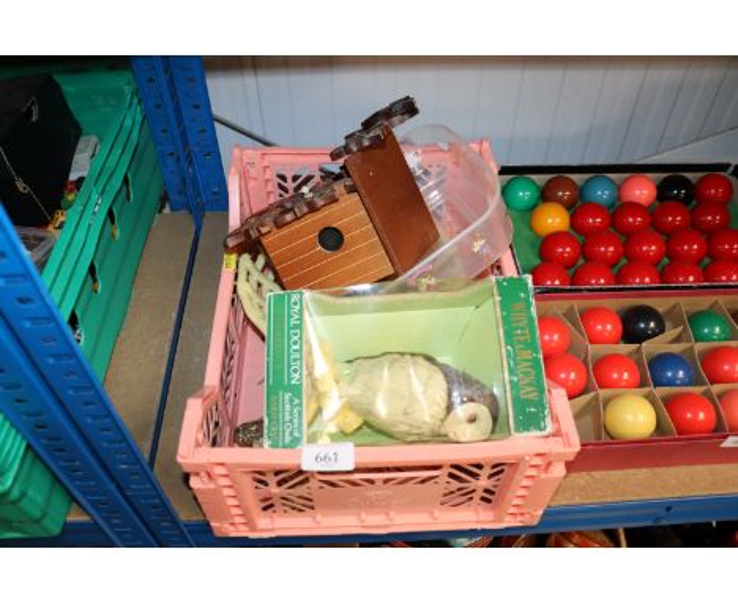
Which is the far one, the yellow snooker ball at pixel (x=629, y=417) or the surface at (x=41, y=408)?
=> the yellow snooker ball at pixel (x=629, y=417)
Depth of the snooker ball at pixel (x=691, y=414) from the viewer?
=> 1016 millimetres
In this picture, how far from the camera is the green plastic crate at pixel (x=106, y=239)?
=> 1034 millimetres
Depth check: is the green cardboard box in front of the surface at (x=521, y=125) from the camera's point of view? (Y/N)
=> Y
